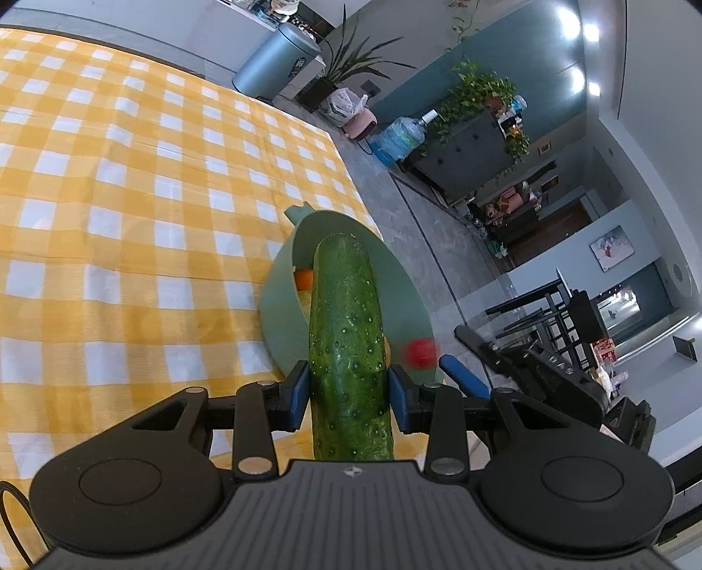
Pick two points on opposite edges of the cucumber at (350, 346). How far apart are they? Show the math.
True span ≈ 3.4 cm
Opposite edges: (308, 349), (385, 345)
Span in the image = √((385 - 308)² + (349 - 345)²) = 77 px
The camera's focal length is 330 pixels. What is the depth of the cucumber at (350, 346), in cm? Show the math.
Depth = focal length · true span / span in the image = 330 · 3.4 / 77 = 14.6 cm
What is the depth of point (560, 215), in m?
4.572
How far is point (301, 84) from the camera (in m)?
1.577
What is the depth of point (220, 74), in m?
1.218
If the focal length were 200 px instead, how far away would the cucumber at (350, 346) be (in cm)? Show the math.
Depth = focal length · true span / span in the image = 200 · 3.4 / 77 = 8.8 cm
